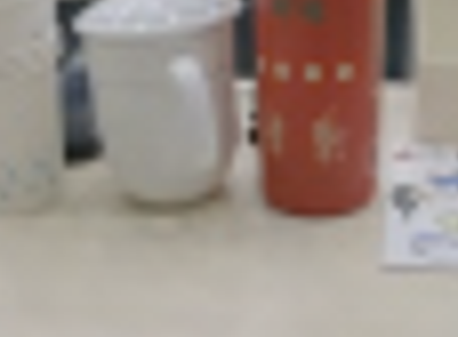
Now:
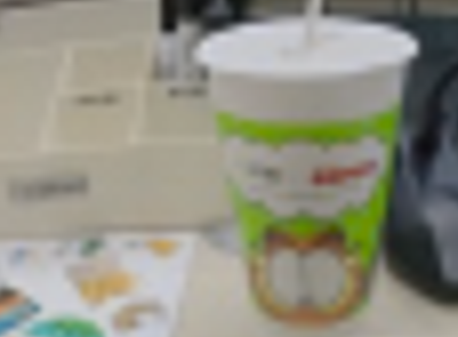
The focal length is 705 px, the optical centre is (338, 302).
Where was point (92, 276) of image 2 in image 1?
out of view
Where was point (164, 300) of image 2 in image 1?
out of view
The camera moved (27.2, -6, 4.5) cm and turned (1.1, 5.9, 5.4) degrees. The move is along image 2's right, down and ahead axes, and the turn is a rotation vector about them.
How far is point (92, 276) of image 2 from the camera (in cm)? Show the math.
Same point in image 1: out of view, so can't triangulate
Depth: about 38.1 cm
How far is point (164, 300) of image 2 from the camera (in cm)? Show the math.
Same point in image 1: out of view, so can't triangulate
Depth: about 36.1 cm
